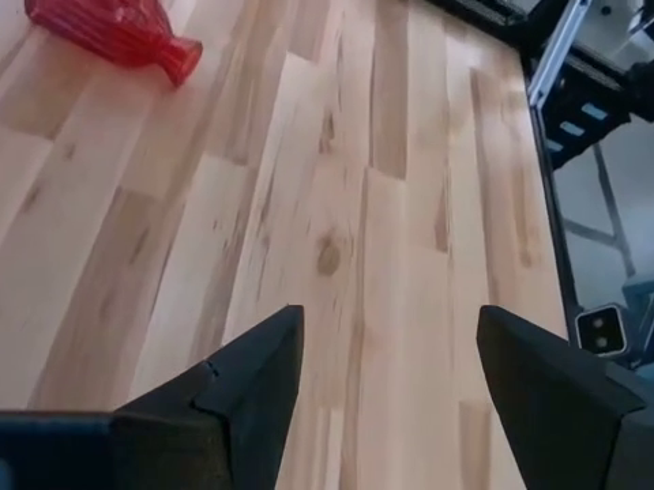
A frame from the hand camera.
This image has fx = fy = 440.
tell me up or down in the wrist image to point at the red vase at (119, 27) -> up
How much further along its pointing direction must the tool tip go to reach the level of the red vase at (119, 27) (millimetres)? Just the number. -> 242
In image terms, is the red vase at (119, 27) left of the end effector? Return a boolean. -> true
